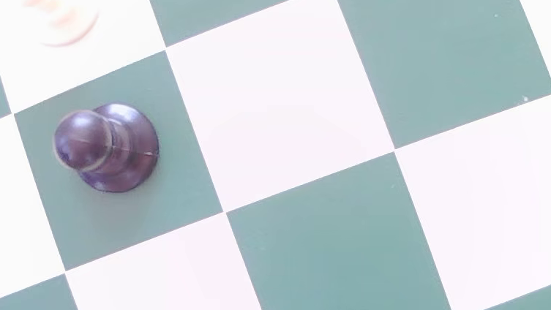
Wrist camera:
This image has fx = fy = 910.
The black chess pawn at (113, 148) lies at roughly 17 cm from the camera.
